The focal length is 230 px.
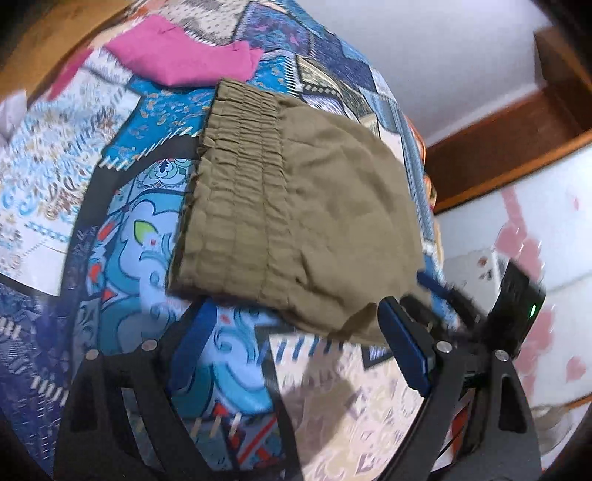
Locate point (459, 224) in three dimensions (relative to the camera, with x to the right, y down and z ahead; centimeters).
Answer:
(107.2, -9.0, 123.0)

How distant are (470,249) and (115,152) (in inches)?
63.36

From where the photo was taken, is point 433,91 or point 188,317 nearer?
point 188,317

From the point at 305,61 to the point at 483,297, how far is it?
3.590 ft

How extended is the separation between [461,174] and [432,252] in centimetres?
193.1

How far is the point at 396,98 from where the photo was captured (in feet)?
5.277

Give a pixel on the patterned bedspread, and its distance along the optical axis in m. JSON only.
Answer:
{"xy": [122, 259], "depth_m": 0.105}

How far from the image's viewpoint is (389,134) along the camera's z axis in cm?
49.6

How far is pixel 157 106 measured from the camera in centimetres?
21.9

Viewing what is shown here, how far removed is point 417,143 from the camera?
0.557m

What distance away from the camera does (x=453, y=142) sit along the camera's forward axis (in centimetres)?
181.6

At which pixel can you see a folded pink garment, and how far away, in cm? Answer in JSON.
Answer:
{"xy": [185, 63], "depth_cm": 24.1}

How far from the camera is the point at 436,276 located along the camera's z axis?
42.4cm

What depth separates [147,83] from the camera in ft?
0.709

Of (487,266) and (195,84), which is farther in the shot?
(487,266)

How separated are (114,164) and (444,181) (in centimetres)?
245.2

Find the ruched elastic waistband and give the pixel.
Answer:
(236,192)

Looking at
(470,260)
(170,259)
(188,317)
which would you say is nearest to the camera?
(188,317)

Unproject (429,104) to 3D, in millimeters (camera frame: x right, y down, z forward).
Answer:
(1245, -1261, 1599)

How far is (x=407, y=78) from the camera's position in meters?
1.365
